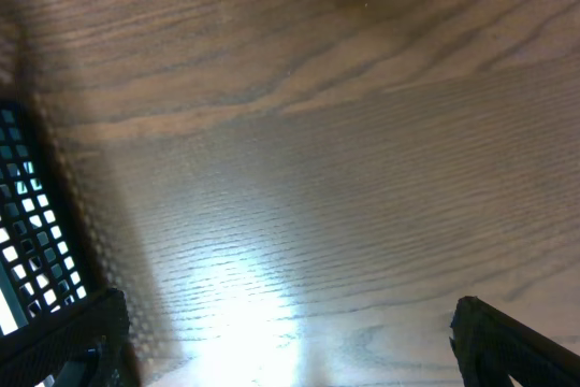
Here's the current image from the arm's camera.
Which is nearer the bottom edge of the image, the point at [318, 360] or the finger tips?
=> the point at [318, 360]
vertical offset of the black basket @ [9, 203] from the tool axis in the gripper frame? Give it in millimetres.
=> 24 down
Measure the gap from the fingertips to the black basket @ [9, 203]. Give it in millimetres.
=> 210
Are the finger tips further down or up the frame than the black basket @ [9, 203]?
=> down
